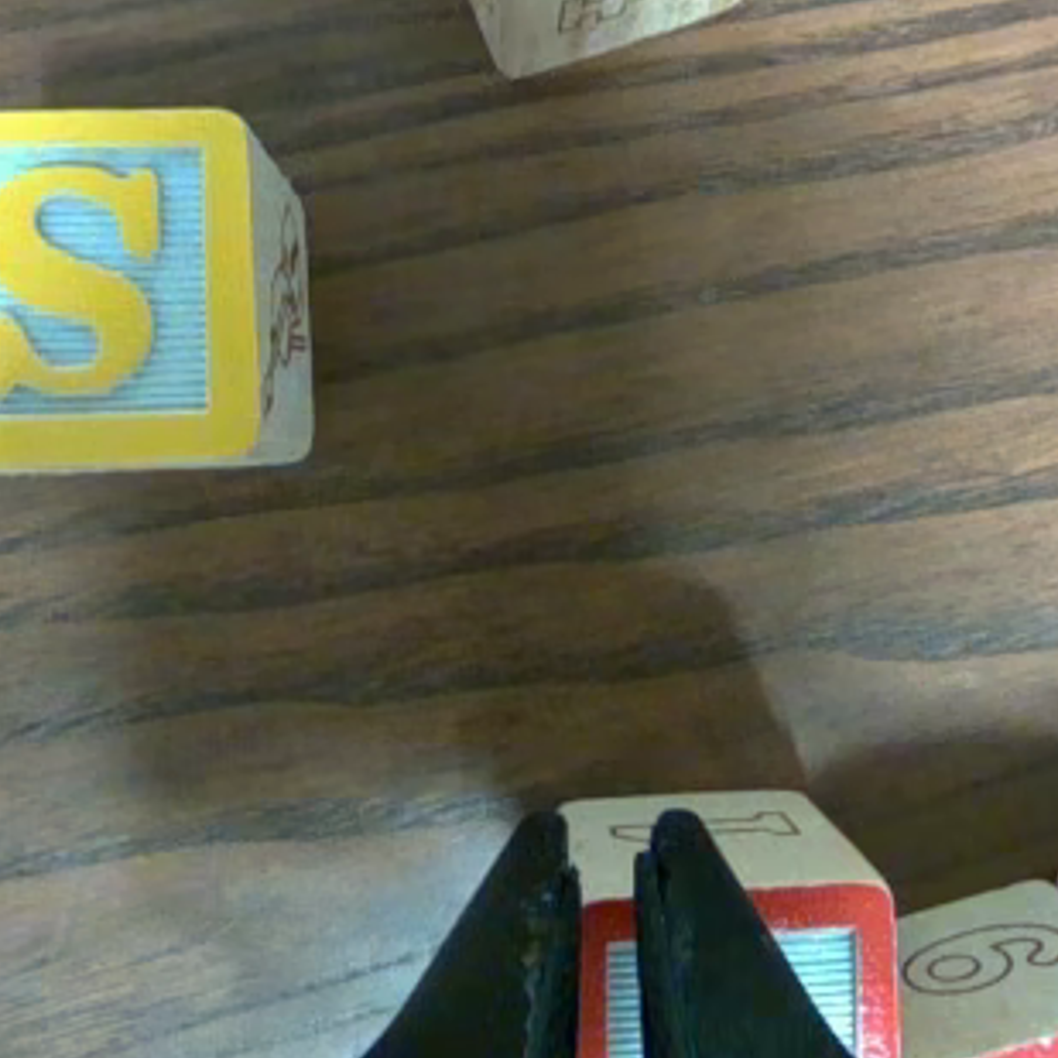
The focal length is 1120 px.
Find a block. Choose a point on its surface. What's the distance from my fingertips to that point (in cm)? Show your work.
Where the fingertips would meet: pixel (585, 877), depth: about 9.5 cm
Block: pixel (90, 227), depth: about 9.3 cm
Ahead = object depth - fingertip depth = 9.3 - 9.5 = -0.2 cm
Right of the fingertips: about -4.1 cm
Down from the fingertips: about -5.5 cm
Straight-line distance = sqrt(ahead^2 + right^2 + down^2) = sqrt((-0.2)^2 + (-4.1)^2 + (-5.5)^2) = 6.9 cm
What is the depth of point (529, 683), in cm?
12.6
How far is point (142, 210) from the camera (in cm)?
9.3
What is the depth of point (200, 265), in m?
0.09
